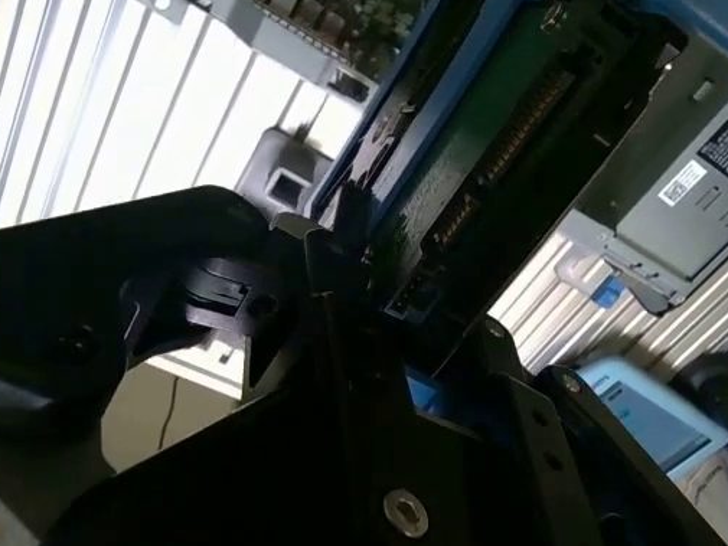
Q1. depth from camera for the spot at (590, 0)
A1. About 0.092 meters.

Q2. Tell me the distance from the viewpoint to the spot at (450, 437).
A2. 0.088 meters or so.

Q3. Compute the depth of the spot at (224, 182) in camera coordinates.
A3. Looks like 0.486 meters.

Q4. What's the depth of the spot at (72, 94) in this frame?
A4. Roughly 0.444 meters from the viewpoint.

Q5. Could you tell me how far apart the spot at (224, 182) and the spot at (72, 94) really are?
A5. ~0.132 meters

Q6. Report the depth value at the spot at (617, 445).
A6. The spot at (617, 445) sits about 0.100 meters away.

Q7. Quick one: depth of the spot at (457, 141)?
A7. 0.114 meters or so.

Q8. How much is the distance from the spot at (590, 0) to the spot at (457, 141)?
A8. About 0.034 meters, straight-line.

